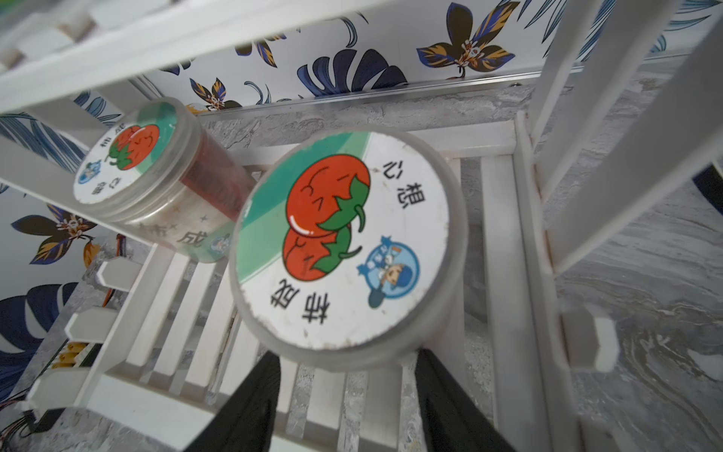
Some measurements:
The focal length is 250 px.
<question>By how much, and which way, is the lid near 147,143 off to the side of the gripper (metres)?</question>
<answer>Approximately 0.121 m to the left.</answer>
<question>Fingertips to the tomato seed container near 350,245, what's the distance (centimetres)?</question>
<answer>Distance is 4.2 cm.</answer>
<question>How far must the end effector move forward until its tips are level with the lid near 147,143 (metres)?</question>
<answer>It's 0.089 m.</answer>
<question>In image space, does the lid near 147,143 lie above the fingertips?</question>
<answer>Yes.</answer>
